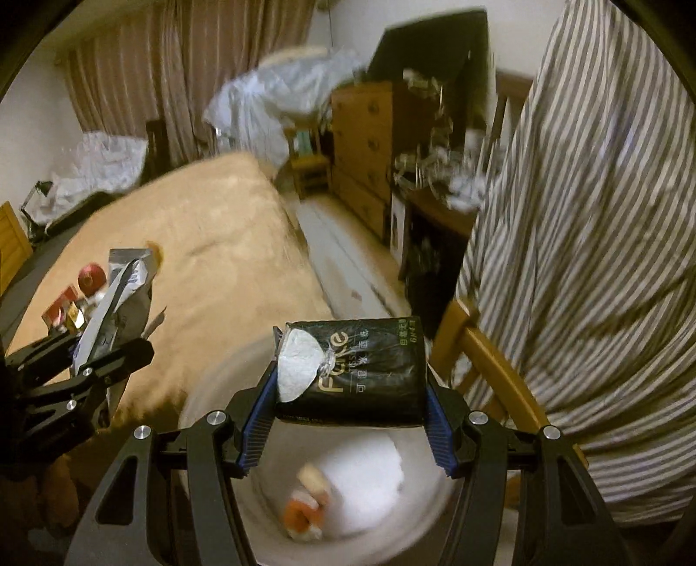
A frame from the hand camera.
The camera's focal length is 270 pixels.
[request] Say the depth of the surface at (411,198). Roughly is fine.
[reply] 83 centimeters
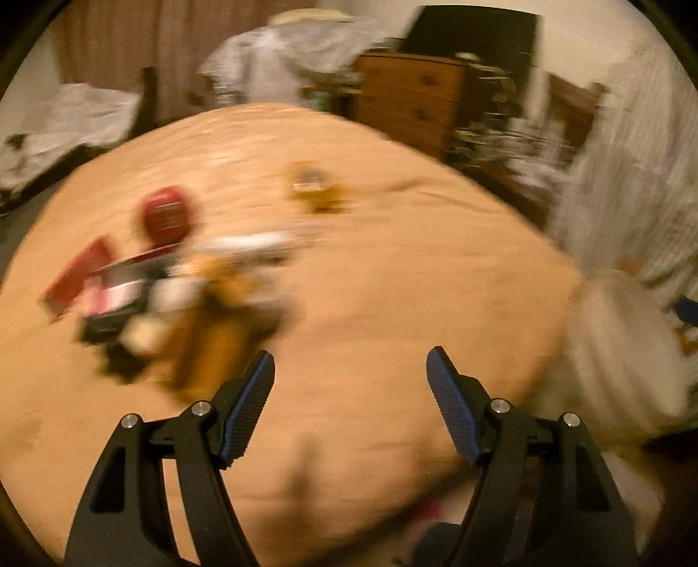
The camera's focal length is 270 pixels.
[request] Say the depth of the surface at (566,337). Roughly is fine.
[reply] 22 centimeters
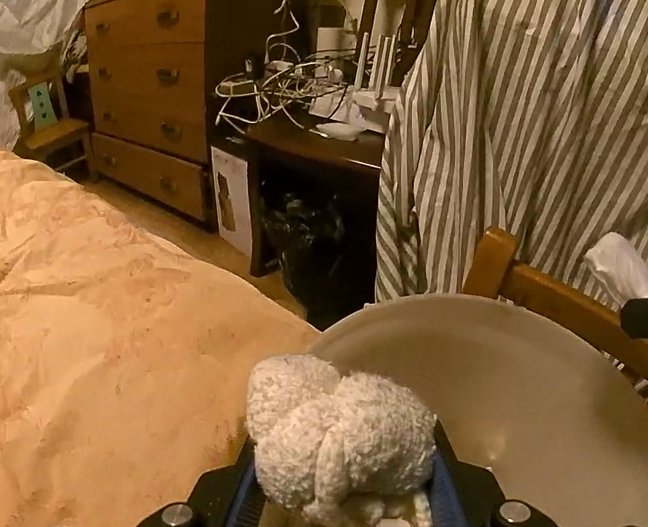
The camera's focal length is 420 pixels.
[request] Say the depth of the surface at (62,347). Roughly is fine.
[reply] 24 centimeters
